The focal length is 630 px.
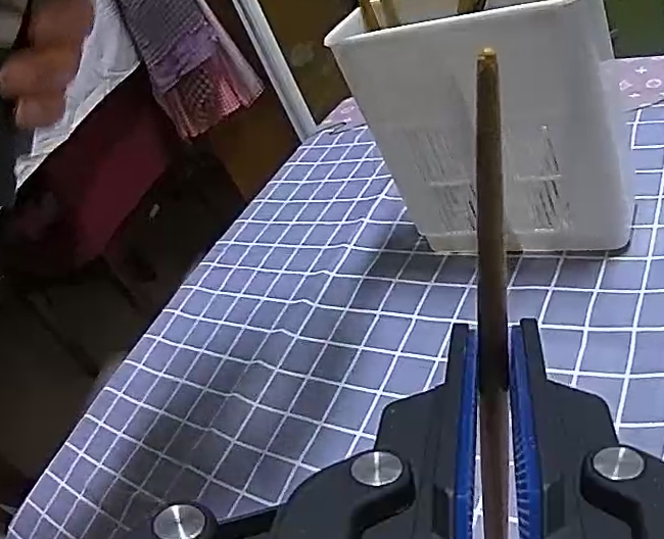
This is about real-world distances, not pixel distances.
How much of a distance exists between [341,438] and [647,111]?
1.052 ft

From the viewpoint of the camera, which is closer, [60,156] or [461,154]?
[461,154]

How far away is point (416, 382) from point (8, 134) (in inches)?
9.35

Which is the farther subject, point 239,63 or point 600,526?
point 239,63

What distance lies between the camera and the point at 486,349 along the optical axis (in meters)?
0.114

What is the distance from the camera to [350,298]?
416mm

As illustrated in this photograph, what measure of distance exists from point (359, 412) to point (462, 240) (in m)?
0.128

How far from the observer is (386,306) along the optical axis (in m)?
0.394

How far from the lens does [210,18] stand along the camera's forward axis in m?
1.310

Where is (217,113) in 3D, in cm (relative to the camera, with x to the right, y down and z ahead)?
(-28.8, -36.6, 148.2)

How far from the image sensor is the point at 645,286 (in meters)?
0.307

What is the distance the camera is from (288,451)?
1.125 ft

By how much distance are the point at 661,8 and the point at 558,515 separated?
187.8cm

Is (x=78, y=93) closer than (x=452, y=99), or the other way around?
(x=452, y=99)

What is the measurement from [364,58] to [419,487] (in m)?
0.270

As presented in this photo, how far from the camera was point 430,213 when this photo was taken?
1.258 ft

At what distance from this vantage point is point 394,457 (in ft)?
0.280

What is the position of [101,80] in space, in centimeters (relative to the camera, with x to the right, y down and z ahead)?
(-52.8, -39.4, 129.0)

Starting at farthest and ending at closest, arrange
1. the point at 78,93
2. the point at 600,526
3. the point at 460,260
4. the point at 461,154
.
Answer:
the point at 78,93
the point at 460,260
the point at 461,154
the point at 600,526

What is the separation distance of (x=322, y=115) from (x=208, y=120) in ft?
0.929

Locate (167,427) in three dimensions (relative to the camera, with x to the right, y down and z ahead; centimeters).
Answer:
(-11.3, 10.5, 40.3)

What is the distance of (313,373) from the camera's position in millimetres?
380

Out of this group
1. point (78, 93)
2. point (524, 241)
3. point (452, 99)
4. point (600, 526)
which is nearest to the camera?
point (600, 526)
